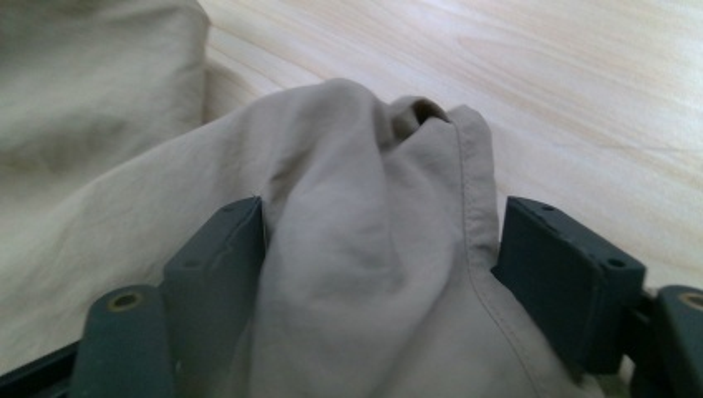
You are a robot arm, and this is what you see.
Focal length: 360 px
The surface at (698, 136) and the surface at (77, 77) sit about 23.9 cm from each other.
Between the surface at (77, 77) and the surface at (216, 166), the one more in the foreground is the surface at (216, 166).
Looking through the camera, the surface at (698, 136) is about 12.3 cm away.
In terms of distance to the camera, between the surface at (541, 95) and the surface at (465, 325) the larger belongs to the surface at (541, 95).
Looking through the camera, the surface at (400, 97) is about 14.0 cm away.
Looking through the camera, the surface at (402, 166) is about 12.4 cm away.
The distance separating the surface at (541, 95) and the surface at (402, 166) is roughly 6.4 cm.
